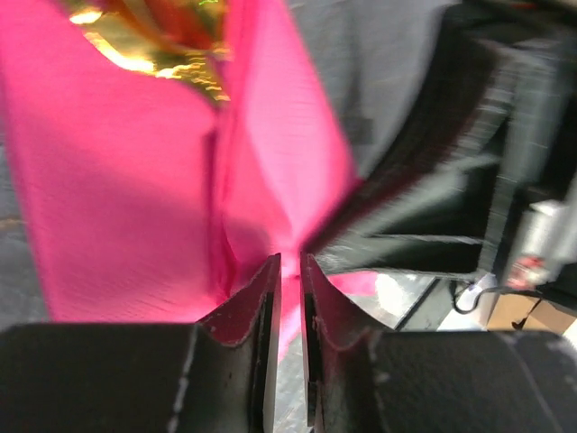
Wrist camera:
end effector tip to the pink sheet near (159,198) distance: 62 millimetres
